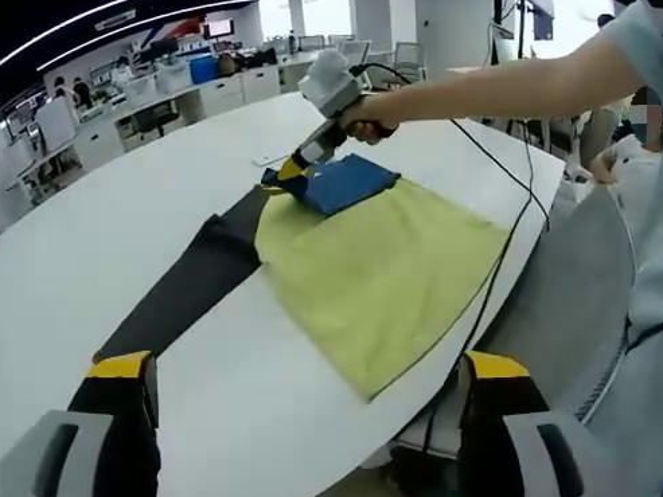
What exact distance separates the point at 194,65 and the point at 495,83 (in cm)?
257.9

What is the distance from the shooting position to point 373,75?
11.044ft

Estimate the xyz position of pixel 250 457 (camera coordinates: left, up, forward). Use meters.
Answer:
(0.073, -0.207, 0.215)

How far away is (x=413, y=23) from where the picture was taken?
3364 millimetres

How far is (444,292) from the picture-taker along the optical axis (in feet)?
1.162

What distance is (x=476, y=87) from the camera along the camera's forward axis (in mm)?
267

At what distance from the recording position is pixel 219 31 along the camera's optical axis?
3716 mm

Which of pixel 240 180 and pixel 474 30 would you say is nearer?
pixel 240 180

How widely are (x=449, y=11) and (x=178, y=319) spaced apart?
5.441m

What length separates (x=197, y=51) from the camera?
543.7cm

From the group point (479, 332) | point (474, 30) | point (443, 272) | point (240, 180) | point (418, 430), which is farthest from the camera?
point (474, 30)

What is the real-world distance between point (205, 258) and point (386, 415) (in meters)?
0.342

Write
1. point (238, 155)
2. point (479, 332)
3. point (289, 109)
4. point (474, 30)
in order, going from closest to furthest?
point (479, 332), point (238, 155), point (289, 109), point (474, 30)

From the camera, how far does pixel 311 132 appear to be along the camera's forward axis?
2.589 ft

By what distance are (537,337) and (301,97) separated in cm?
122.1

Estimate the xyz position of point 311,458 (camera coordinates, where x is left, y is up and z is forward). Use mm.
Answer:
(14, -201, 216)

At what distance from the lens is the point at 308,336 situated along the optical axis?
31.9cm

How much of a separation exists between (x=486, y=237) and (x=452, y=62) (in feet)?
16.581

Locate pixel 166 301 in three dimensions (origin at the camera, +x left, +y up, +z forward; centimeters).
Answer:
(23.5, -7.9, 35.3)

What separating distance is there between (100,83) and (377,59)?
6.728 meters

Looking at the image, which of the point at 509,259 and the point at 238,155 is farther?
the point at 238,155

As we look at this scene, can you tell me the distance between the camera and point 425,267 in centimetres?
38.5
